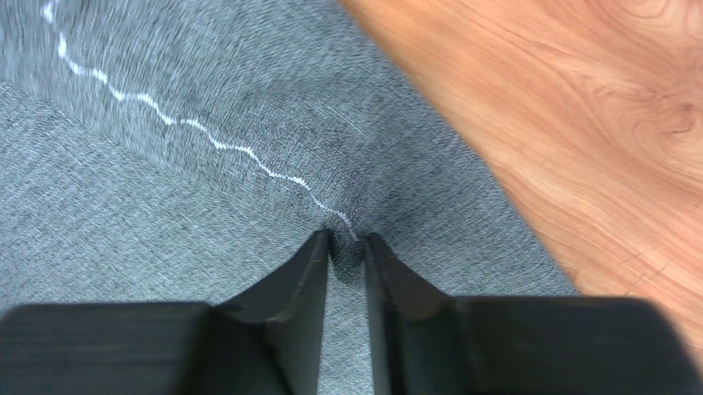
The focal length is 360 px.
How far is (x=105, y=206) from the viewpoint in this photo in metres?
0.146

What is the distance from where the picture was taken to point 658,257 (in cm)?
15.5

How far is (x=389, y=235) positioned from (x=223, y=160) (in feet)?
0.242

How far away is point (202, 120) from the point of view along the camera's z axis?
0.132 m

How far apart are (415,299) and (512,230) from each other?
0.090 meters

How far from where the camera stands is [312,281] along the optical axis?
3.71 inches

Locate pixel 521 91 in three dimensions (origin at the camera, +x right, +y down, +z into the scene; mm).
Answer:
(63, -38, 128)

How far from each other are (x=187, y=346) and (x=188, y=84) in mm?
117

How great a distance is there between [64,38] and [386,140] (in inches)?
4.60

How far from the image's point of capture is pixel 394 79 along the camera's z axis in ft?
0.407

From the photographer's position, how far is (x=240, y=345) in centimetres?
4.0

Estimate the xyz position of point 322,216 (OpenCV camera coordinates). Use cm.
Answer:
(-1.0, 0.8, 14.6)

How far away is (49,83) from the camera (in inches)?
4.98

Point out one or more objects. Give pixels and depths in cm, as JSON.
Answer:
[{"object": "cloth", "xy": [165, 188], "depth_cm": 14.5}]

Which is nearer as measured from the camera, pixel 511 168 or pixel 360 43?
pixel 360 43

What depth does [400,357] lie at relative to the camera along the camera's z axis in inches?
2.14

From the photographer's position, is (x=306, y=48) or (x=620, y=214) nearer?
(x=306, y=48)
